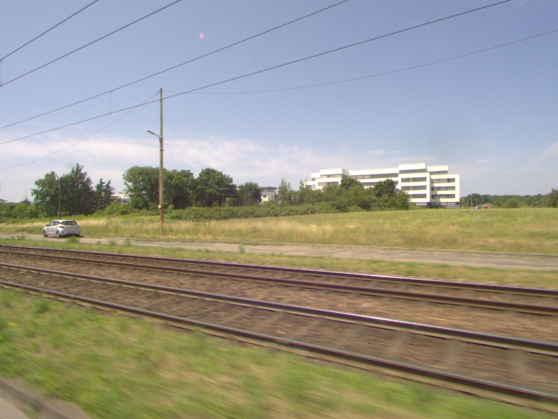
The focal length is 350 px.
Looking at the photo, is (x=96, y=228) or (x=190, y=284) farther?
(x=96, y=228)

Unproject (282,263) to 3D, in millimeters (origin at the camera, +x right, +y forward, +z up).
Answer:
(135, 11658, -1751)

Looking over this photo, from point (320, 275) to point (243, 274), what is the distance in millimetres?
2156

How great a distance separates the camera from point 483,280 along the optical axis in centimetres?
843

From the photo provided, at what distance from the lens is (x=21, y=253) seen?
16684 mm

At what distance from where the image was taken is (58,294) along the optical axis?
7.92 metres

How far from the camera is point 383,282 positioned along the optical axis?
8872mm

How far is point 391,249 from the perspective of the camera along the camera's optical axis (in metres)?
16.2

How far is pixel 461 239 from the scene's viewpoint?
642 inches

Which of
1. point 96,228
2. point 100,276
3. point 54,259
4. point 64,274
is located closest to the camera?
point 100,276

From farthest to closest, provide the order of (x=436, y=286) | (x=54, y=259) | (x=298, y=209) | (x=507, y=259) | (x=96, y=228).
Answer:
1. (x=298, y=209)
2. (x=96, y=228)
3. (x=54, y=259)
4. (x=507, y=259)
5. (x=436, y=286)

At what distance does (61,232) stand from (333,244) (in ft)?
78.6

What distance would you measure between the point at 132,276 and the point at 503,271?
33.0ft

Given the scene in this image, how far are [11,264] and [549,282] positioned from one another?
1657 centimetres

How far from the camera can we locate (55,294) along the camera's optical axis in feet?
26.4

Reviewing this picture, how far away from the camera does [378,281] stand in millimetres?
8931

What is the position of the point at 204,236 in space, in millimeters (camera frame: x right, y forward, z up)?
(-5080, 23806, -1754)

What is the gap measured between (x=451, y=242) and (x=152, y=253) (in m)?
13.6

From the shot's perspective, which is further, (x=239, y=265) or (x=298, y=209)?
(x=298, y=209)

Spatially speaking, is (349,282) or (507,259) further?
(507,259)

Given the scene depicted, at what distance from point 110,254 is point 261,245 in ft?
25.6

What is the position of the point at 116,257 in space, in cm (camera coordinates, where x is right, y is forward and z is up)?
(-689, 1492, -196)

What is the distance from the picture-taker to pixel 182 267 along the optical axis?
38.9 feet
